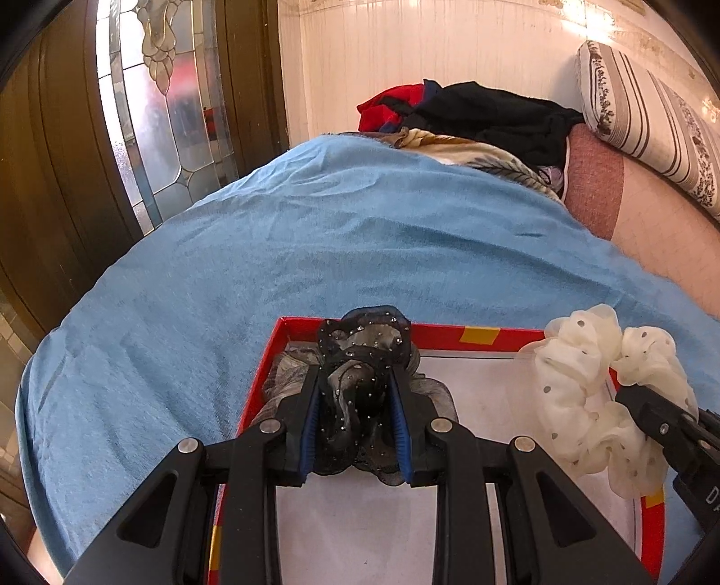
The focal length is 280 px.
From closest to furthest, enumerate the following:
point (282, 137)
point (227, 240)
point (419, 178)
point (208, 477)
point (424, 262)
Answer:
point (208, 477)
point (424, 262)
point (227, 240)
point (419, 178)
point (282, 137)

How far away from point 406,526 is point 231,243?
29.8 centimetres

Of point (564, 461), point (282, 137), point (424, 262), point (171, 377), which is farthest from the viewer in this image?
point (282, 137)

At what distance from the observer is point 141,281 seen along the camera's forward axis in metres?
0.238

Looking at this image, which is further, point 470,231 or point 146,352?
point 470,231

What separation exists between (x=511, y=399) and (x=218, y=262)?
0.280 metres

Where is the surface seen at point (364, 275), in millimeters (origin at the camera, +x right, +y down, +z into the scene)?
(5, -23, 240)

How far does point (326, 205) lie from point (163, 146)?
572 millimetres

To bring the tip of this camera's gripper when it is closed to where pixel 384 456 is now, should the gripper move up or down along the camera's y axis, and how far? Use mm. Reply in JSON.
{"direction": "down", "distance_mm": 27}

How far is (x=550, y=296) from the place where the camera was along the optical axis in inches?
8.83

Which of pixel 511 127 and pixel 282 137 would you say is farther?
pixel 282 137

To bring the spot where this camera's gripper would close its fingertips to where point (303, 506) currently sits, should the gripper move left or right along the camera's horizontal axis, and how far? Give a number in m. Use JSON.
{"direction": "left", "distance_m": 0.027}

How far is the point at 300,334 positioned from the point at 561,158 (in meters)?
0.574

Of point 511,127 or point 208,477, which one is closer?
point 208,477

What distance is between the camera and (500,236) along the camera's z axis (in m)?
0.292

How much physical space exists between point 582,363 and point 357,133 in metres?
0.517

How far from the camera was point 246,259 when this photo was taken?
25.6 cm

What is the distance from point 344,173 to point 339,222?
0.458ft

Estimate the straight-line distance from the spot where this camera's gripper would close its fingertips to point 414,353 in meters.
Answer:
0.030

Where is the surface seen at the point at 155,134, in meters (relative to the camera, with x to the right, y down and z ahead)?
(-0.516, -0.424, 0.462)

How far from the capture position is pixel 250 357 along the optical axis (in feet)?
0.584

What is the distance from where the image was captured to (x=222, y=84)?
53.6 centimetres

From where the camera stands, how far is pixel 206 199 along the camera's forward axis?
0.367m

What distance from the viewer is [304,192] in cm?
35.9

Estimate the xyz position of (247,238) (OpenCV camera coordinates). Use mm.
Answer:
(-123, -70, 284)

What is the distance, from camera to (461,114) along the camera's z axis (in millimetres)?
454

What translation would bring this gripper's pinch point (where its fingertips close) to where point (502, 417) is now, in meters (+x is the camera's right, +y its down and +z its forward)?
(0.087, 0.035, 0.010)
